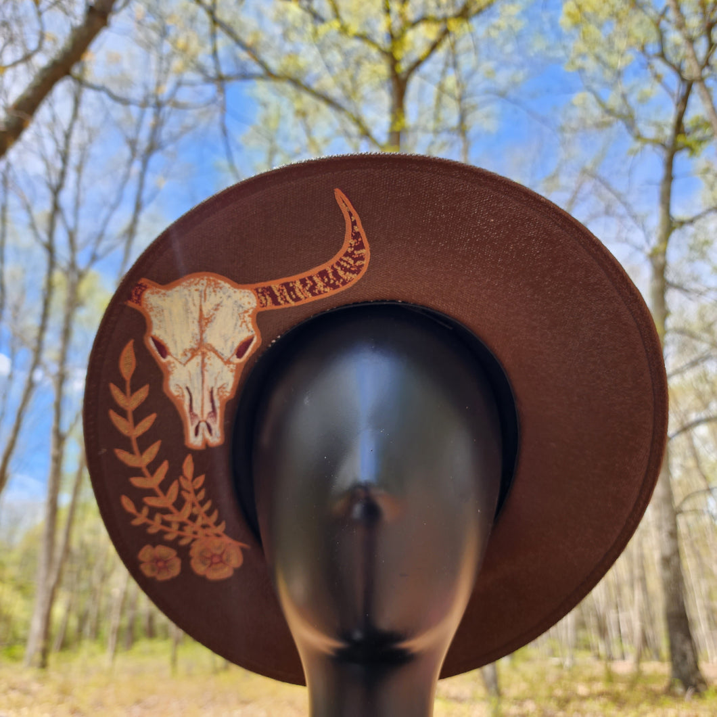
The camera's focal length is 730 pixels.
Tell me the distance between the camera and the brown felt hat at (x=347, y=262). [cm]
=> 44.1 centimeters.
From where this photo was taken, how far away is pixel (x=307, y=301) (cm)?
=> 45.3 centimeters.
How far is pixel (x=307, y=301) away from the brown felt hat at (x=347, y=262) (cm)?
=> 3.5 centimeters.
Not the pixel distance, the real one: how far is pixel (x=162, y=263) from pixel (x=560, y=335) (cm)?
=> 24.6 centimeters.
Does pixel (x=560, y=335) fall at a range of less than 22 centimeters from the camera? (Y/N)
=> N.
